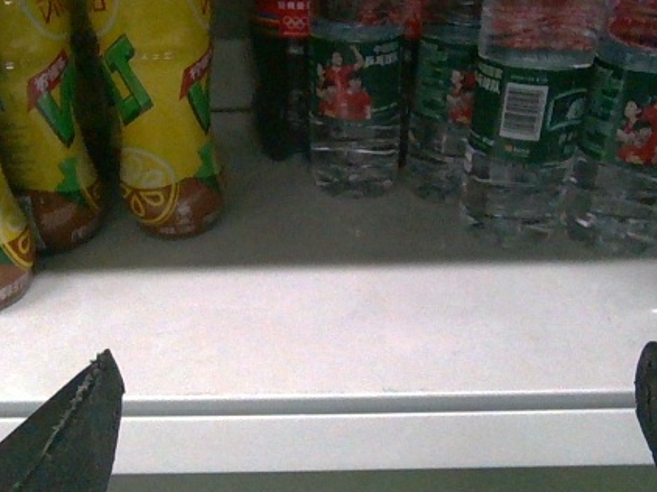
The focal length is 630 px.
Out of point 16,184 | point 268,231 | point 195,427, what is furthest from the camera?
point 268,231

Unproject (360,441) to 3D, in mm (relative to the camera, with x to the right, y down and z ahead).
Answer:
(15, 90, 289)

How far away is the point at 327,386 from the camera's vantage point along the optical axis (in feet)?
0.979

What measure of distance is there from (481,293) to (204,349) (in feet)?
0.526

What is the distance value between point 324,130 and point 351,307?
14.9cm

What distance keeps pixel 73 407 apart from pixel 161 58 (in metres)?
0.293

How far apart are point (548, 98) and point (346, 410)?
0.669ft

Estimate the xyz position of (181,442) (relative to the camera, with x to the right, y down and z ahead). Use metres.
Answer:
(-0.067, 0.089, 0.284)

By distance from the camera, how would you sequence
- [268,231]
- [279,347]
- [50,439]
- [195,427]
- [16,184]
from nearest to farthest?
1. [50,439]
2. [195,427]
3. [279,347]
4. [16,184]
5. [268,231]

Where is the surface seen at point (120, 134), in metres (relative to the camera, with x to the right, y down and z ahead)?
(-0.128, -0.069, 0.383)

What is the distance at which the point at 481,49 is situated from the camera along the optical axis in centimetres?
36.2

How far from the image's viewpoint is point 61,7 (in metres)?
0.332

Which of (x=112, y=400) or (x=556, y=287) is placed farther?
(x=556, y=287)

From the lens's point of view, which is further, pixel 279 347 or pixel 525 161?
pixel 525 161

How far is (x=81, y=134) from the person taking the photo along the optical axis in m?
0.418

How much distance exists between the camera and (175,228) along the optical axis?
398 mm

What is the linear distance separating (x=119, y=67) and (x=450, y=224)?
0.769ft

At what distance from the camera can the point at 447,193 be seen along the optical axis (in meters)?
0.453

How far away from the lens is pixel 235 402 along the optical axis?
29.1 centimetres

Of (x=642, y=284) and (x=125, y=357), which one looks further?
(x=642, y=284)

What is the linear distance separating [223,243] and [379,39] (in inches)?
6.51

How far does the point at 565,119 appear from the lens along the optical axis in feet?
1.179

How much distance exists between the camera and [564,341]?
1.073ft
